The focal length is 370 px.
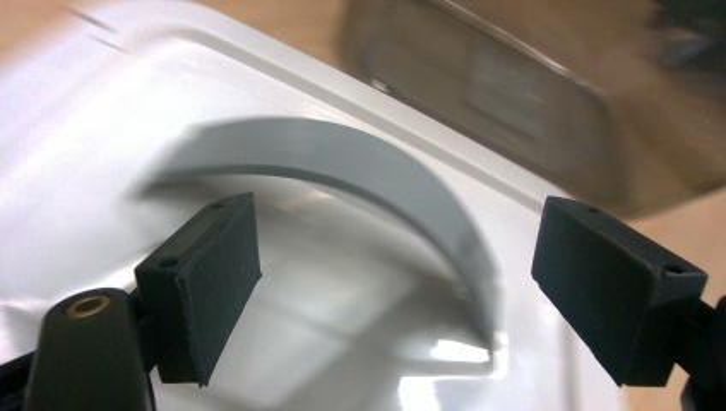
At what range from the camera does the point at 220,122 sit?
5.72 inches

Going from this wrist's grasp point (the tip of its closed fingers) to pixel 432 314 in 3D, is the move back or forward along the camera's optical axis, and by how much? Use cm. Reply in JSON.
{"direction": "forward", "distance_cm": 2.2}

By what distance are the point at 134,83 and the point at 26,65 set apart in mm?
33

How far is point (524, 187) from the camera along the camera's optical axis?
0.190m

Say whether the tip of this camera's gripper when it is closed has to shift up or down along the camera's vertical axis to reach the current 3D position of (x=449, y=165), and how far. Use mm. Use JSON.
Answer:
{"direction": "up", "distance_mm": 26}

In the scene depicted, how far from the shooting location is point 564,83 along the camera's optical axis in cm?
26.1

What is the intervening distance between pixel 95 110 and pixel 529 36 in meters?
0.285

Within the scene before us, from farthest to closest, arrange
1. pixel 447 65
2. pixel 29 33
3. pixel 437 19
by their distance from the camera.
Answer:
pixel 437 19, pixel 447 65, pixel 29 33

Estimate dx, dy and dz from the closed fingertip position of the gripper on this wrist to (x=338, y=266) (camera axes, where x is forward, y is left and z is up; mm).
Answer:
(21, 19, -15)

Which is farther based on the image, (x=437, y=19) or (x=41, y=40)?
(x=437, y=19)

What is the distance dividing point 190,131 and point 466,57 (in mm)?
175

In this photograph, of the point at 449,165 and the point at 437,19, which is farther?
the point at 437,19

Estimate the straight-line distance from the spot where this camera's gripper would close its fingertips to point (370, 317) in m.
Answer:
0.037

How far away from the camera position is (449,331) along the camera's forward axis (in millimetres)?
133

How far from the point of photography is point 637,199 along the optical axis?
21.8 centimetres

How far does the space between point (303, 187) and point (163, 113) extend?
5.9cm

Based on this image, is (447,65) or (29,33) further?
(447,65)

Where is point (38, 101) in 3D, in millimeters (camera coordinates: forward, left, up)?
(125, 110, 35)

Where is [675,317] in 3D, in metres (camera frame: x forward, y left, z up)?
(0.066, -0.057, -0.020)

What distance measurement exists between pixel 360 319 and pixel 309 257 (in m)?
0.028

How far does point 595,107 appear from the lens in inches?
10.19

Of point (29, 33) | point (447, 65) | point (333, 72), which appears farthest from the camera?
point (447, 65)

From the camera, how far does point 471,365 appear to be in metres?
0.128

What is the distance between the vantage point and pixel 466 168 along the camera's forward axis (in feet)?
0.595

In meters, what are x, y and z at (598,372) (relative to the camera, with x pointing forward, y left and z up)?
(0.139, -0.090, -0.063)

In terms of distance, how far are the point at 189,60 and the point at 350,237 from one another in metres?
0.102

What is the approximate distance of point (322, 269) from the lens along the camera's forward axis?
131 mm
